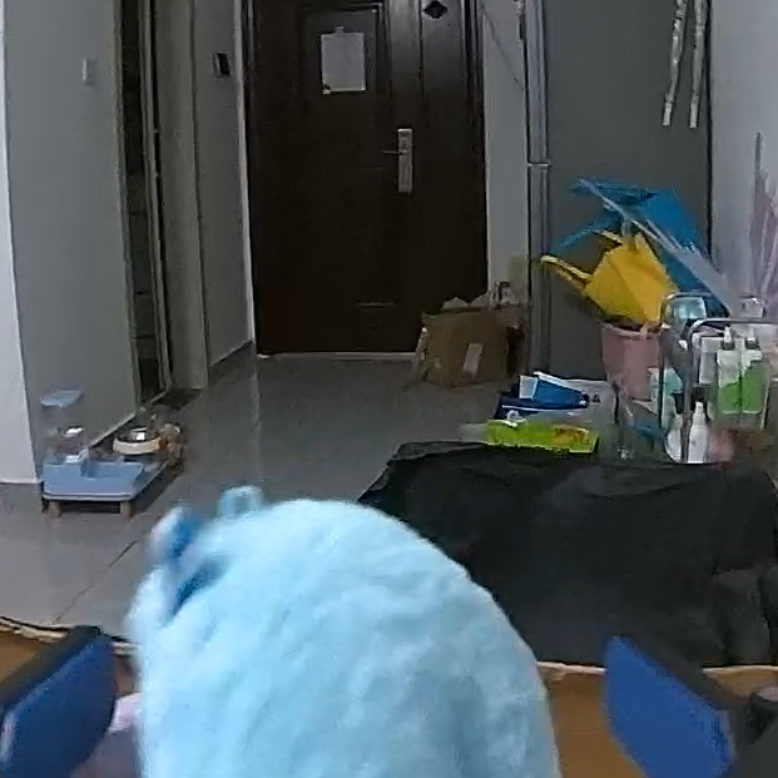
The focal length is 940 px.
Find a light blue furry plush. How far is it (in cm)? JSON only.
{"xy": [345, 720], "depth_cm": 11.6}
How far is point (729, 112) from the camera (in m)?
2.31
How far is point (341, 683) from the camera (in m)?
0.12
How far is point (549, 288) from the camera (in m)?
2.74
